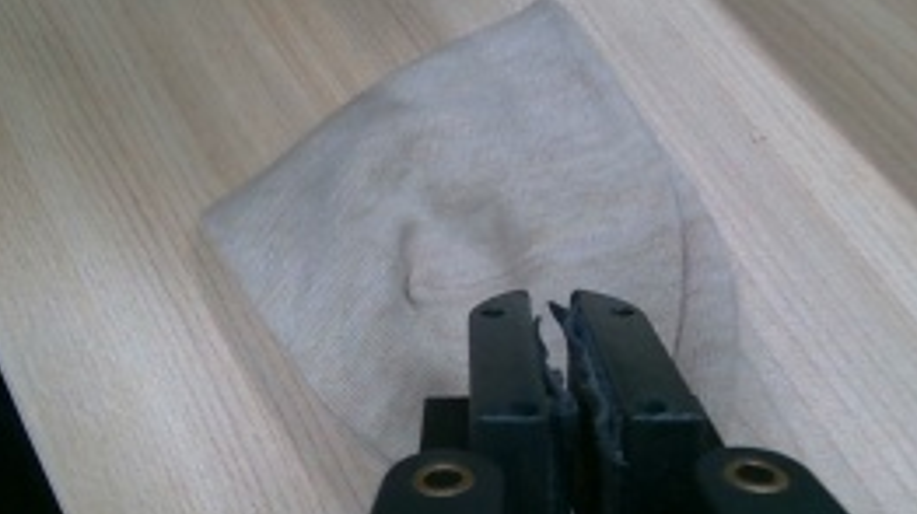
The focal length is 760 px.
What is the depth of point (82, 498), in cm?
14.3
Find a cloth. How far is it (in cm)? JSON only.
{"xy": [488, 183], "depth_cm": 15.8}
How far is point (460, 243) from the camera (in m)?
0.154
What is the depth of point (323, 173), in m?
0.163
